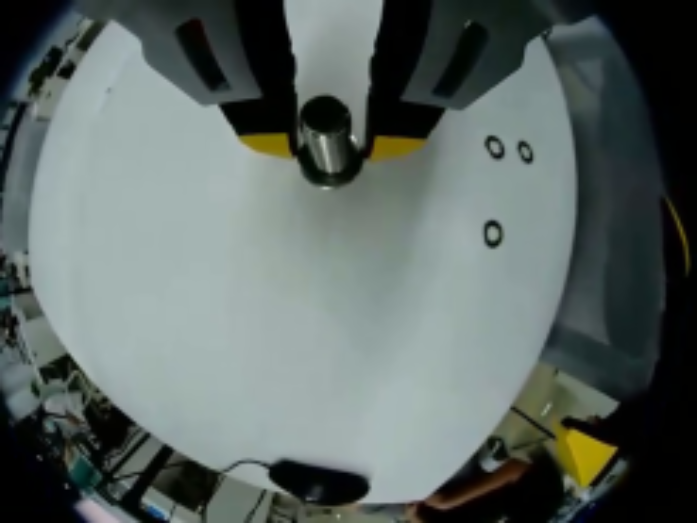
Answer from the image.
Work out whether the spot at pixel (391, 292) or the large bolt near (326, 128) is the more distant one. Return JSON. {"estimate": "spot at pixel (391, 292)"}
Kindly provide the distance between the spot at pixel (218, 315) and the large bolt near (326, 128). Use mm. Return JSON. {"estimate_mm": 143}
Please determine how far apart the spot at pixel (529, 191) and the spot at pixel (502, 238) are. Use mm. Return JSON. {"estimate_mm": 51}
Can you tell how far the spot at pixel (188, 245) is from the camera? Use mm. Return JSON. {"estimate_mm": 143}
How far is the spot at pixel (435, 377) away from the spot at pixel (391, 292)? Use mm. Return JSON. {"estimate_mm": 82}
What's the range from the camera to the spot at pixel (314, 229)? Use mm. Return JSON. {"estimate_mm": 140}
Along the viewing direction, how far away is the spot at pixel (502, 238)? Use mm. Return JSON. {"estimate_mm": 137}
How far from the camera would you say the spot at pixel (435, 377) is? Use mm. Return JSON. {"estimate_mm": 150}
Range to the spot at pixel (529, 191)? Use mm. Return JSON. {"estimate_mm": 132}
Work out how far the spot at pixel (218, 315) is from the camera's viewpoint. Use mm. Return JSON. {"estimate_mm": 148}
